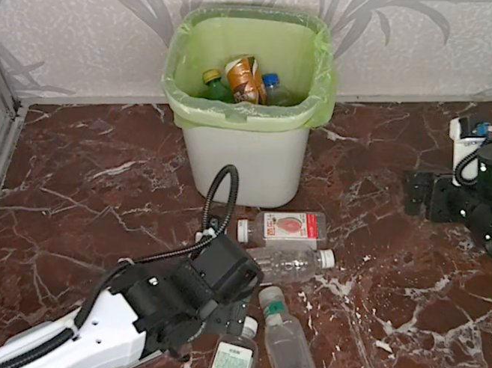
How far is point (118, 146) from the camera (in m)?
1.168
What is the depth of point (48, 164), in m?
1.134
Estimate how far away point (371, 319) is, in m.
0.919
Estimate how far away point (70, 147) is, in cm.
116.2
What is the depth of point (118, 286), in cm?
54.6
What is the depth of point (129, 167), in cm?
113.0
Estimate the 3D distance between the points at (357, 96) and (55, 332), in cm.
94.0
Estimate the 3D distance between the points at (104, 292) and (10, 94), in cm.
86.3
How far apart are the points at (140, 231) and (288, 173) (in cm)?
29.8
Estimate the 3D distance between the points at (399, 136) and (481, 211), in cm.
53.7
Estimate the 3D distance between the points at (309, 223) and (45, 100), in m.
0.691
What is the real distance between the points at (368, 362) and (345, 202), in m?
0.309
